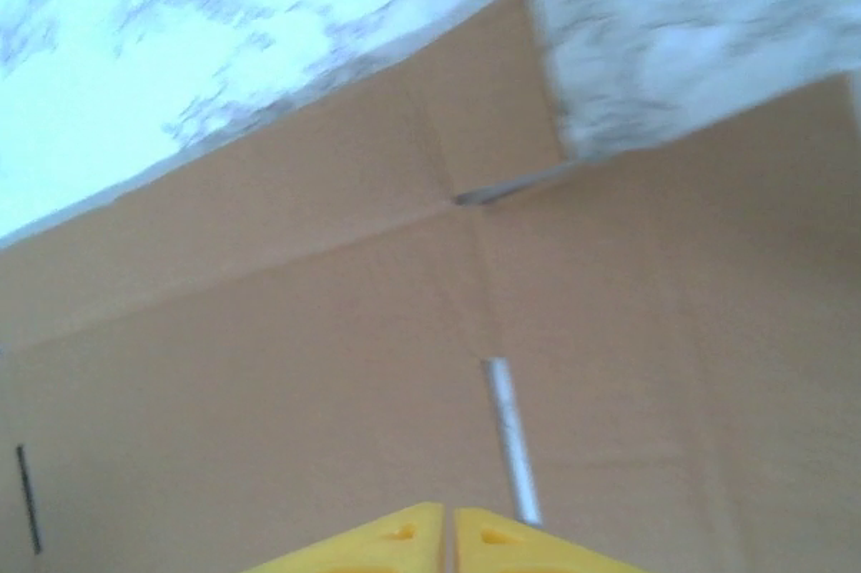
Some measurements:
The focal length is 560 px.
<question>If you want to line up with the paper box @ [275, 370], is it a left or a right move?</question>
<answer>left</answer>
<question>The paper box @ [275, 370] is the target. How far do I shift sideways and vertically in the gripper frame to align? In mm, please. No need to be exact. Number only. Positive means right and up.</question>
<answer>(-70, -41)</answer>
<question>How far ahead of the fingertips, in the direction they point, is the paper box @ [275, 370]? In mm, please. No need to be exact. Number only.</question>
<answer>124</answer>
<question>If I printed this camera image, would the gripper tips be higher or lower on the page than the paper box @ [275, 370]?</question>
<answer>lower</answer>
